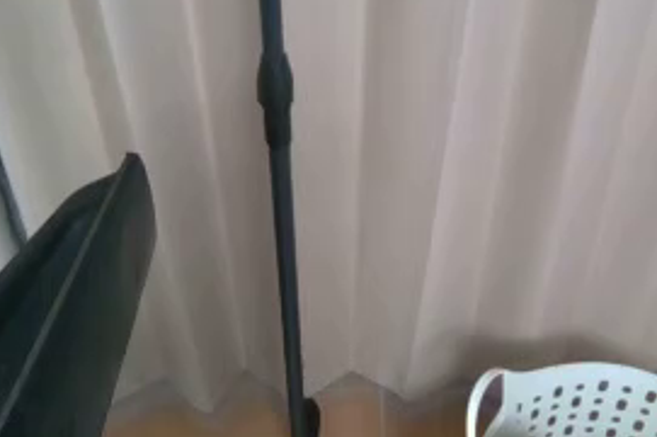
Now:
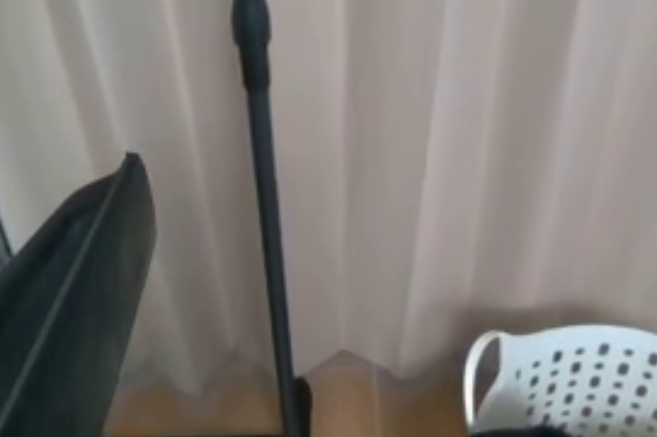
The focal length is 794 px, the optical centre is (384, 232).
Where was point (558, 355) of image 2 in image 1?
[559, 390]
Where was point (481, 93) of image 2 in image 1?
[491, 138]
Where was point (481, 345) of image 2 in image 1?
[484, 382]
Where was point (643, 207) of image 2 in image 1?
[645, 247]
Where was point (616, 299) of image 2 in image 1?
[617, 333]
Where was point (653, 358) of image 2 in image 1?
[650, 395]
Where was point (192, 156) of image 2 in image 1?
[212, 189]
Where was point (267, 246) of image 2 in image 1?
[284, 286]
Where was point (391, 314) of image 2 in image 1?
[399, 341]
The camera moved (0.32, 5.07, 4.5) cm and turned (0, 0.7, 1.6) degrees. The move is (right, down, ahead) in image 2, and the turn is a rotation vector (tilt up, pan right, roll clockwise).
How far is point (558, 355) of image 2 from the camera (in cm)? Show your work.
Match in image 1: (559, 390)
Lens distortion: small
With the camera's turn undone = (559, 390) rotated by (0, -0.7, -1.6) degrees = (553, 385)
Shift in y = 385 − 355 = 30 px
Pixels from centre = 385 − 232 = 153 px
Depth = (focal length × move down − pixels from centre × move ahead) ÷ shift = (794 × 5.07 − 153 × 4.5) ÷ 30 = (4025.58 − 688.5) ÷ 30 = 3337.08 ÷ 30 = 111.2 cm
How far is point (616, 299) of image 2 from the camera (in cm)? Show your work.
Match in image 1: (617, 333)
Lens distortion: small
With the camera's turn undone = (617, 333) rotated by (0, -0.7, -1.6) degrees = (609, 326)
Shift in y = 326 − 299 = 27 px
Pixels from centre = 326 − 232 = 94 px
Depth = (focal length × move down − pixels from centre × move ahead) ÷ shift = (794 × 5.07 − 94 × 4.5) ÷ 27 = (4025.58 − 423) ÷ 27 = 3602.58 ÷ 27 = 133.4 cm
